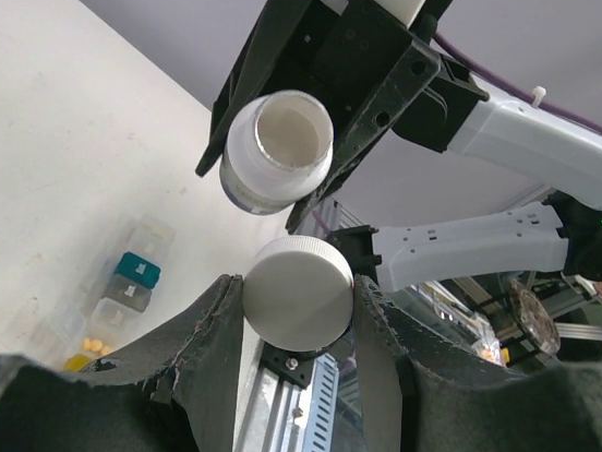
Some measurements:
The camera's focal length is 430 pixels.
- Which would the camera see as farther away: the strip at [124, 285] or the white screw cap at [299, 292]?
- the strip
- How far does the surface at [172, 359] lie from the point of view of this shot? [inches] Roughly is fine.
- 3 inches
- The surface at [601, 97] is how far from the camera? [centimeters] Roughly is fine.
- 65 centimeters
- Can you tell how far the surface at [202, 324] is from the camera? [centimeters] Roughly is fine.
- 10 centimeters
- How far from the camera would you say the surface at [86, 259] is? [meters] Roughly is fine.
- 0.40 meters
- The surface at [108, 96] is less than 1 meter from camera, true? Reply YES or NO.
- YES
